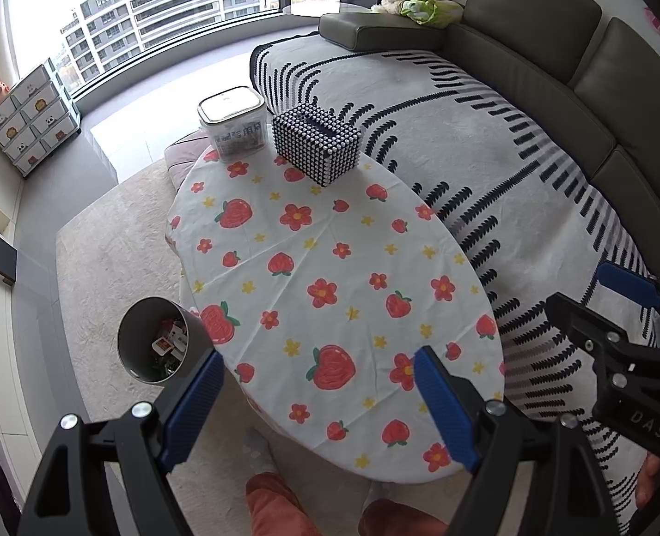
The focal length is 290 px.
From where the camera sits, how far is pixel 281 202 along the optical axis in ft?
1.98

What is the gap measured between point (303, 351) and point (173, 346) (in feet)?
1.43

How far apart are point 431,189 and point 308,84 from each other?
0.57 m

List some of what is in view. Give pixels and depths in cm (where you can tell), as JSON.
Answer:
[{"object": "bin", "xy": [155, 340]}, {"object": "tub", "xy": [234, 123], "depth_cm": 54.4}, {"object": "table", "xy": [340, 301], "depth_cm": 51.7}]

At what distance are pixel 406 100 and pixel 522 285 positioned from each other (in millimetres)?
633

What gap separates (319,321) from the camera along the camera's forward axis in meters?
0.50

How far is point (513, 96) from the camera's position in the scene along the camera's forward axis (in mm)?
863

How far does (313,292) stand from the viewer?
0.52m

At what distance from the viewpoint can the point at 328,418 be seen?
428 mm

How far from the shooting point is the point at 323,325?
496mm

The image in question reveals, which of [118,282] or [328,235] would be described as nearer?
[328,235]

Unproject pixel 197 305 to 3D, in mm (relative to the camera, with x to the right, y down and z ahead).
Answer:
(-252, 70, 497)

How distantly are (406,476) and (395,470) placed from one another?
24 mm

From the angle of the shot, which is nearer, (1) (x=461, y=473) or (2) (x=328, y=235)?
(2) (x=328, y=235)

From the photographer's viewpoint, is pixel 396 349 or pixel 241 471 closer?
pixel 396 349

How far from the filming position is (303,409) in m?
0.43

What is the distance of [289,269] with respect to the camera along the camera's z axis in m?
0.54

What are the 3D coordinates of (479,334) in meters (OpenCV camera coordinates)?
(0.300, 0.130, 0.501)
